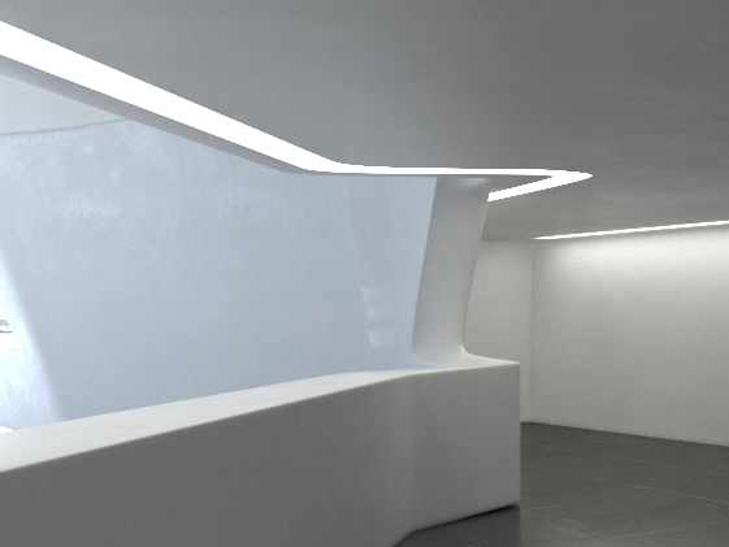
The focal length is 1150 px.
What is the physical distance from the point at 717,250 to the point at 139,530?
1573 cm

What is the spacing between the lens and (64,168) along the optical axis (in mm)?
21974

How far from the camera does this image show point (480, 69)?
7.14 m

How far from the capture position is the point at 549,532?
39.3 feet

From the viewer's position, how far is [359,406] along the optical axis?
1014 centimetres

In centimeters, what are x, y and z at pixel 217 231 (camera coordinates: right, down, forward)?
(-245, -69, 1973)

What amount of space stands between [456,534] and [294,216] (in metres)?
8.01

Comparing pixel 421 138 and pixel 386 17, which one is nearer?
pixel 386 17

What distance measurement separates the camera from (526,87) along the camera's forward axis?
305 inches

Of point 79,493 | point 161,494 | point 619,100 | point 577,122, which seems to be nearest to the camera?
point 79,493

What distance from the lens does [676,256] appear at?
815 inches

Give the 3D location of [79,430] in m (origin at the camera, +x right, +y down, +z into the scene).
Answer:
(-1.54, 0.86, 6.43)

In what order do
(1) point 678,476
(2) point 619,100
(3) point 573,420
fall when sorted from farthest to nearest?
(3) point 573,420
(1) point 678,476
(2) point 619,100

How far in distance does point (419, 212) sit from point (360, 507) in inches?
224

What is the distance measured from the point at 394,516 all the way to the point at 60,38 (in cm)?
651

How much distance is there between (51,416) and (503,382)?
11.9 meters

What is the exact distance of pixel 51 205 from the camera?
22.1m

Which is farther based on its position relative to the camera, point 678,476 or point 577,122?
point 678,476

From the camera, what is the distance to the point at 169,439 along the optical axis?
638 centimetres

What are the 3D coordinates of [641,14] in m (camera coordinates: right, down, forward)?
(1.44, -1.35, 5.92)

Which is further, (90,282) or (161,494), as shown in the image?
(90,282)

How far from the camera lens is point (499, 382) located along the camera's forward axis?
13.4 m

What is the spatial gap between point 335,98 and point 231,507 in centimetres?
282
